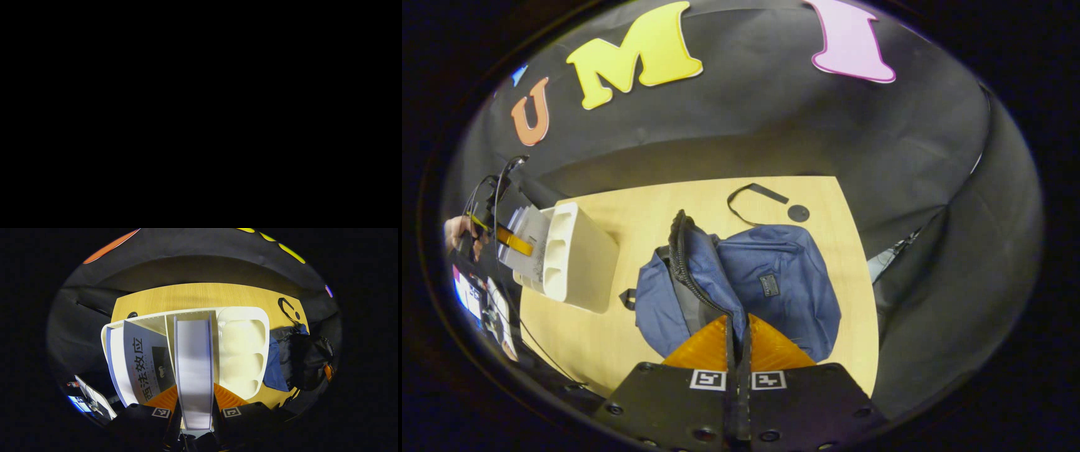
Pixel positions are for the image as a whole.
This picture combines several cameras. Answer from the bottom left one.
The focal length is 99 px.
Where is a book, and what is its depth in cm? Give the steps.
Location: (193, 361)
Endpoints: (175, 374), (213, 372)
Apparent size = √((213 − 175)² + (374 − 372)²) = 38 px
Physical size ≈ 4.1 cm
Distance = focal length × physical size ÷ apparent size = 99 × 4.1 ÷ 38 = 10.7 cm
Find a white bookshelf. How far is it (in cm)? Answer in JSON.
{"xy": [242, 321], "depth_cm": 15.4}
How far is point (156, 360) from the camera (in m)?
0.164
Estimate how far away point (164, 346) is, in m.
0.207
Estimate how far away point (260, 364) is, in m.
0.169
